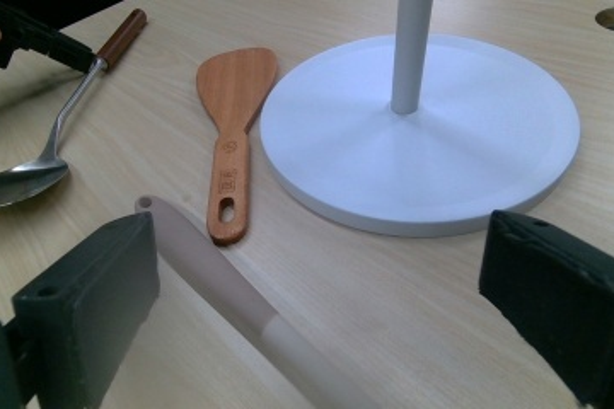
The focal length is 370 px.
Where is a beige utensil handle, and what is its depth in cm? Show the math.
Pixel: (232, 293)
Endpoints: (236, 326), (263, 298)
Apparent size = √((263 - 236)² + (326 - 298)²) = 39 px
Physical size ≈ 1.9 cm
Distance = focal length × physical size / apparent size = 370 × 1.9 / 39 = 18.0 cm
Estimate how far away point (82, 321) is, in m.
0.062
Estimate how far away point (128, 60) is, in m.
0.391
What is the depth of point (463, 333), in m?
0.164
